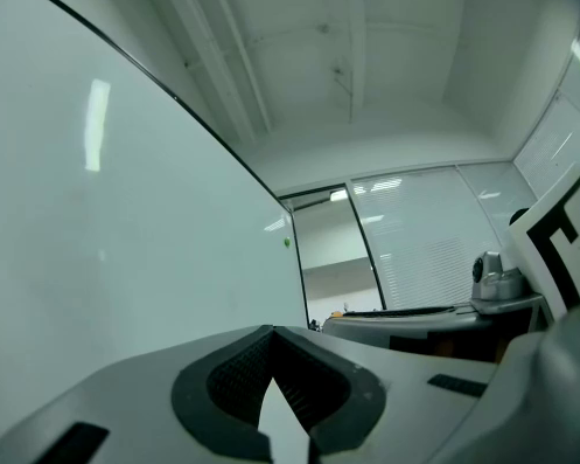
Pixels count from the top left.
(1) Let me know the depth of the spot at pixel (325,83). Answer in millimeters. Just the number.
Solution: 1793
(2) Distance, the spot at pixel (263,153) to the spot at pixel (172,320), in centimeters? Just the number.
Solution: 205.5
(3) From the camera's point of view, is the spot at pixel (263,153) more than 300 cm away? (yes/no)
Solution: no
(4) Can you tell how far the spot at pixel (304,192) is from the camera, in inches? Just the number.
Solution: 64.1
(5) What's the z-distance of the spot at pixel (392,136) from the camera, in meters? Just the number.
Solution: 1.764
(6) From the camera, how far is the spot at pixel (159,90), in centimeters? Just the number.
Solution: 22.6
